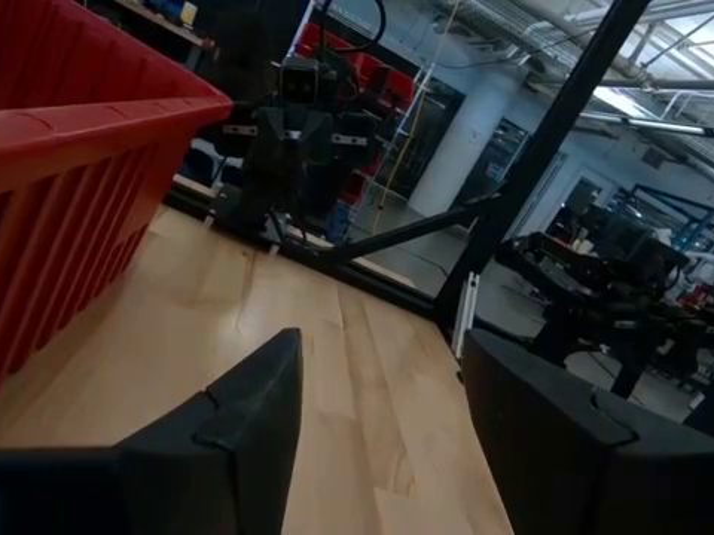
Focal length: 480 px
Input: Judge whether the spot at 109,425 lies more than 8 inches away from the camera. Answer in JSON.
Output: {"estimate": true}
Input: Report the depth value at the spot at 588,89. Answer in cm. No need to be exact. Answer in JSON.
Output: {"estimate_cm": 72}
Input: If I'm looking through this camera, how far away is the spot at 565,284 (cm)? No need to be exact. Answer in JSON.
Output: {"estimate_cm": 92}
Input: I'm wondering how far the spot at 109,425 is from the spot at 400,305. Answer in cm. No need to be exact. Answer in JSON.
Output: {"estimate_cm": 57}
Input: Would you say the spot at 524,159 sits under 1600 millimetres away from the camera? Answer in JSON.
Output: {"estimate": true}
